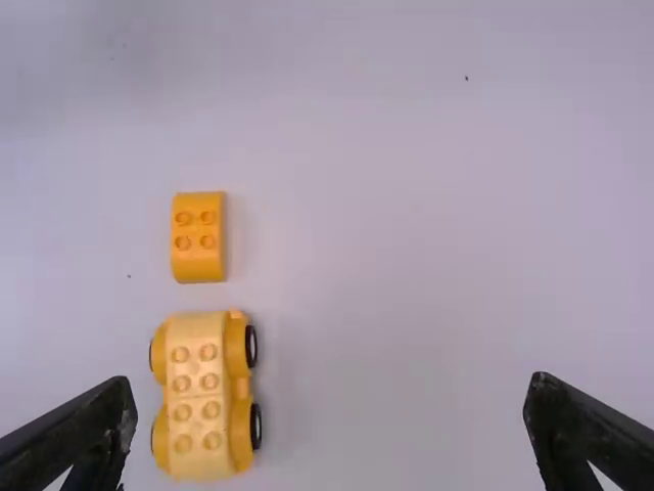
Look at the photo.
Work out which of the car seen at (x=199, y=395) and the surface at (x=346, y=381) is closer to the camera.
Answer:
the car seen at (x=199, y=395)
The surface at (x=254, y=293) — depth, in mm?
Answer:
268 mm
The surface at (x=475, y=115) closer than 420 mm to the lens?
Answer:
yes
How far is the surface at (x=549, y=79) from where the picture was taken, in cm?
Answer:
30.4 cm
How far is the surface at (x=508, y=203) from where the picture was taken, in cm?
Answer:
28.4 cm
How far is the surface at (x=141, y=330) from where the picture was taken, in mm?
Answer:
262 mm
